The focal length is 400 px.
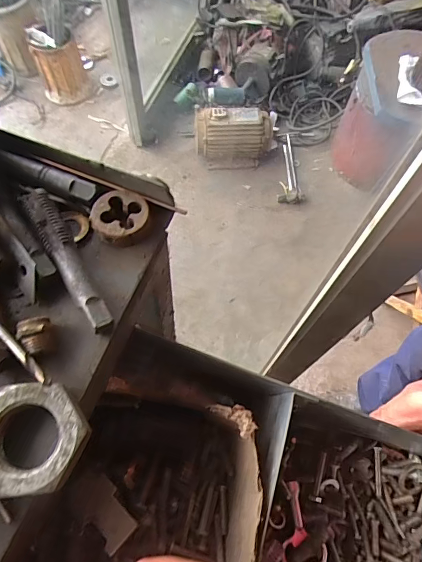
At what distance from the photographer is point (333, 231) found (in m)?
1.350

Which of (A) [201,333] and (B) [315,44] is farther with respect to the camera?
(B) [315,44]

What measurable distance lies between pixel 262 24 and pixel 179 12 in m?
0.355

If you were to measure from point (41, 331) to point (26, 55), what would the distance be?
174.6 centimetres

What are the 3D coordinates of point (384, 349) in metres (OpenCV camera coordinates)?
(0.528, 0.208, 1.205)

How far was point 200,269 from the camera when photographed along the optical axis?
1.276 meters

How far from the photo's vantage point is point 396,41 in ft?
3.848

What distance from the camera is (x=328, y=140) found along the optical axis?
4.895 feet

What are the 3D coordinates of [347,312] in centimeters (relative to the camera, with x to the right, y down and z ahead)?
(16.8, 3.9, 49.2)

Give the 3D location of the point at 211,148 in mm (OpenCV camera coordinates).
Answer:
(3, -449, 1344)

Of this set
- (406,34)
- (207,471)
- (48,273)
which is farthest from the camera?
(406,34)

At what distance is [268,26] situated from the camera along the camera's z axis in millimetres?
1410

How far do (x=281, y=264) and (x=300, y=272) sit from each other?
6.7cm

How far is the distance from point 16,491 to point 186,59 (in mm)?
1714

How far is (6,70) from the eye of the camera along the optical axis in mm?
1570

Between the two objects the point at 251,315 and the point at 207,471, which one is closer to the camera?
the point at 207,471

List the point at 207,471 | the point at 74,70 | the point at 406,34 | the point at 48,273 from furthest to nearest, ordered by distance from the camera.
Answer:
the point at 74,70
the point at 406,34
the point at 207,471
the point at 48,273

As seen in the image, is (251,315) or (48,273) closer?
(48,273)

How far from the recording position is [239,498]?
0.769ft

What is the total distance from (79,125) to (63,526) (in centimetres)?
152.0

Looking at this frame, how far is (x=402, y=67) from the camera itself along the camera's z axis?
114.4 centimetres

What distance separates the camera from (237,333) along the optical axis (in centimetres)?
119.9

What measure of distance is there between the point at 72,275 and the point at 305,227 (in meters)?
1.245
